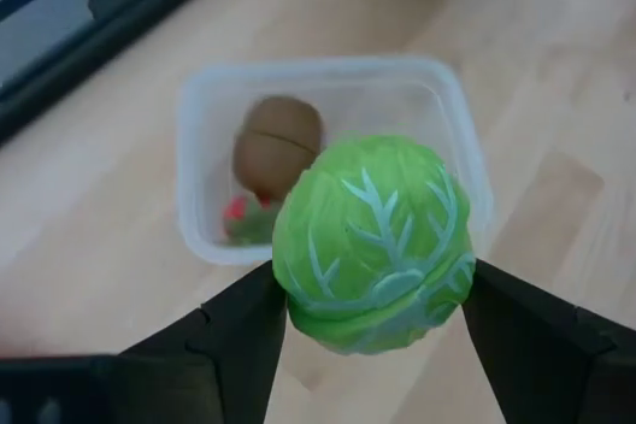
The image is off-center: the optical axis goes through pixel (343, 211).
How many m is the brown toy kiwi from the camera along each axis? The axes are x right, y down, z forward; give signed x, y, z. (-0.036, -0.044, 0.226)
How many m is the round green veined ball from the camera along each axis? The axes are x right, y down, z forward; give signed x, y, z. (0.007, 0.011, 0.081)
